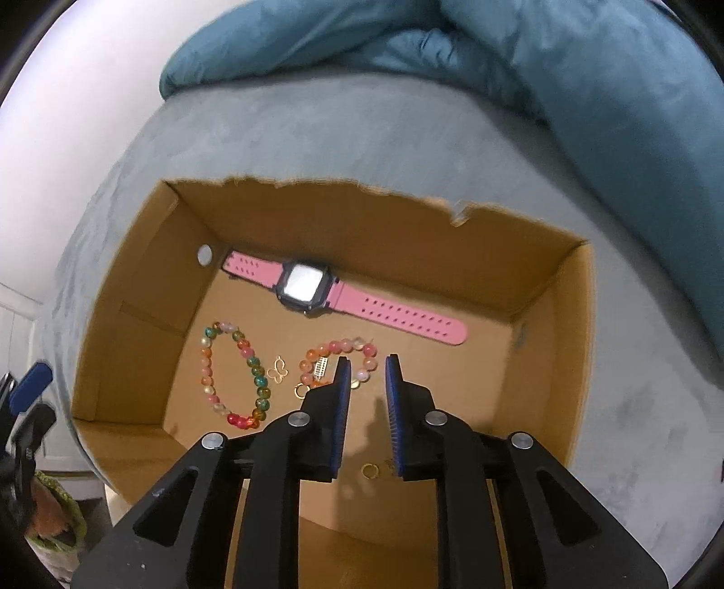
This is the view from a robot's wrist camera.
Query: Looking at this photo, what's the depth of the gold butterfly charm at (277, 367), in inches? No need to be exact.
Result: 8 in
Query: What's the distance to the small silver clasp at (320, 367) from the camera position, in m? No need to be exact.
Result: 0.20 m
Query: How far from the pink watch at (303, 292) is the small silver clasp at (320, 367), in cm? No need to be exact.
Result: 6 cm
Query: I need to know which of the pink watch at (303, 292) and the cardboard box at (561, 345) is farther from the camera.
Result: the pink watch
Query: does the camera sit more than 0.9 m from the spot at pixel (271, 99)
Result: no
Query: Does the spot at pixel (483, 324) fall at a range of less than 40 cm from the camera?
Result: yes
